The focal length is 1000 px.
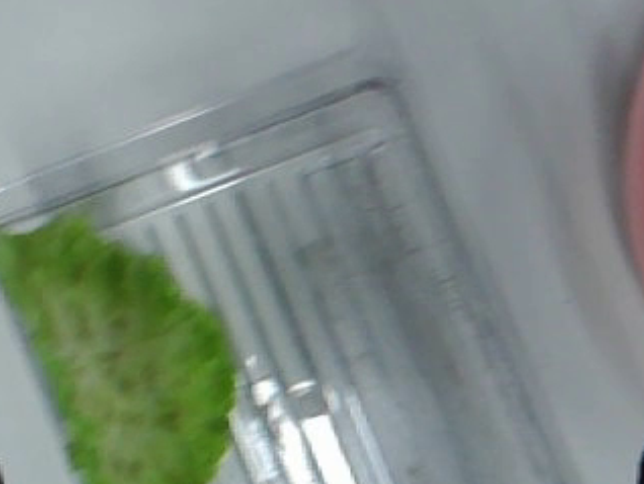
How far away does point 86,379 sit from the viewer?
0.306 metres

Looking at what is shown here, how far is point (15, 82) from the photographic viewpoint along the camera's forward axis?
0.343m

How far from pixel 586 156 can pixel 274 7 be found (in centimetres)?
11.6

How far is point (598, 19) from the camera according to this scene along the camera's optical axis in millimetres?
333

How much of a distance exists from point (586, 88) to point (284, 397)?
0.144m

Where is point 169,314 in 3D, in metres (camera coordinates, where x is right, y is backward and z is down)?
(-0.051, -0.330, 0.024)

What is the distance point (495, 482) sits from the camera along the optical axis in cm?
33.0

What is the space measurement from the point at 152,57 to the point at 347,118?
70 mm

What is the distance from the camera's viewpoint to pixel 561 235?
33.1 centimetres

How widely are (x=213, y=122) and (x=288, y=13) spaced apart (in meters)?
0.045

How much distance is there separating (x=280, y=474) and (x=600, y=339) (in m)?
0.115

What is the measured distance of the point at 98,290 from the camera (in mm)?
323

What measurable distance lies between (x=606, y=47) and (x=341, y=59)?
87mm

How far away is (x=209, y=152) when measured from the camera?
1.112 feet

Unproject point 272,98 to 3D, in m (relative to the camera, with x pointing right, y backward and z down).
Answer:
(-0.017, -0.339, -0.049)

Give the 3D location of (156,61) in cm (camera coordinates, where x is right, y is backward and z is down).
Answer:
(-5.6, -34.1, -6.1)

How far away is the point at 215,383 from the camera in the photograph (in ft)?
1.089

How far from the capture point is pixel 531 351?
331mm
